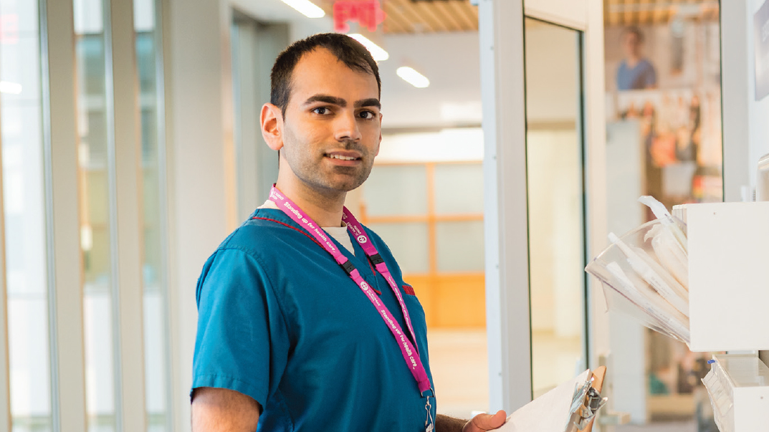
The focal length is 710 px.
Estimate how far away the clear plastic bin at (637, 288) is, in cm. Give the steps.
Endpoints: (642, 223), (687, 342)
Physical span: about 21.4 cm
Span in pixels = sqrt((687 - 642)^2 + (342 - 223)^2) = 127 px
Depth = focal length * physical span / span in pixels = 710 * 21.4 / 127 = 119.6 cm
